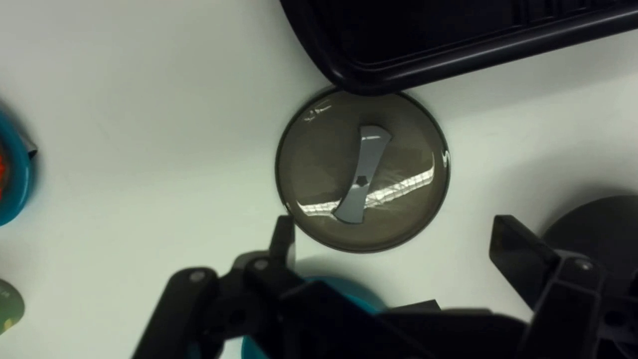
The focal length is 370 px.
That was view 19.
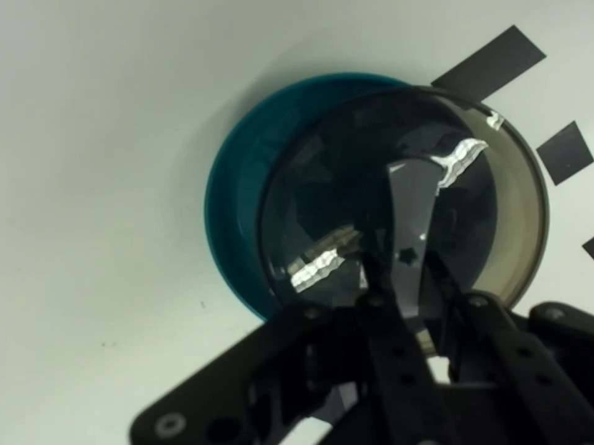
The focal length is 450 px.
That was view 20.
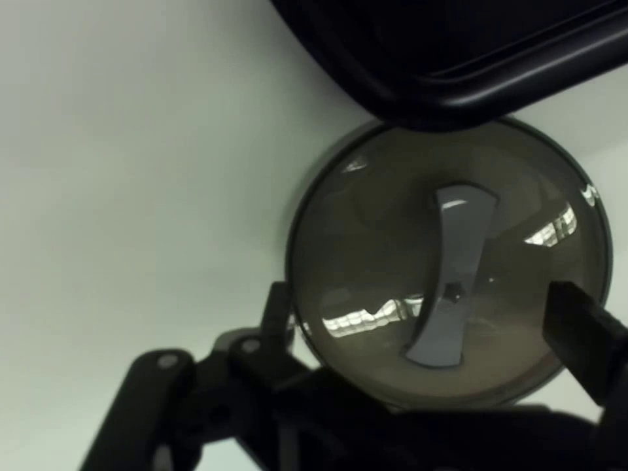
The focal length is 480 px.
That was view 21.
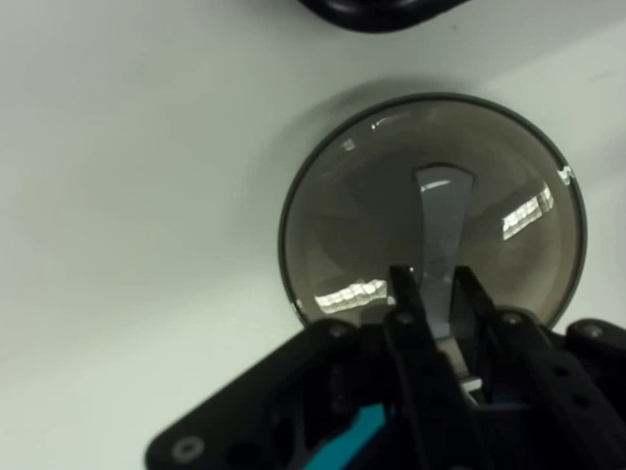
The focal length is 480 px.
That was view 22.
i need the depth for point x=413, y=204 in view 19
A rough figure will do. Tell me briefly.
Maybe 0.24 meters.
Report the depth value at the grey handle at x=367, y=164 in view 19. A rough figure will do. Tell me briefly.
Depth: 0.23 meters.
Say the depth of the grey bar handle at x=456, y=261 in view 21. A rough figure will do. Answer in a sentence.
The grey bar handle at x=456, y=261 in view 21 sits about 0.16 meters away.
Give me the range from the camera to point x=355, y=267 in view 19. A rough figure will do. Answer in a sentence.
I'd say 0.26 meters.
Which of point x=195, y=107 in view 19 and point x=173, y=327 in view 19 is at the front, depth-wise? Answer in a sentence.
It looks like point x=173, y=327 in view 19 is nearer.
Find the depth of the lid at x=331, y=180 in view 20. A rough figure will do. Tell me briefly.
Looks like 0.17 meters.
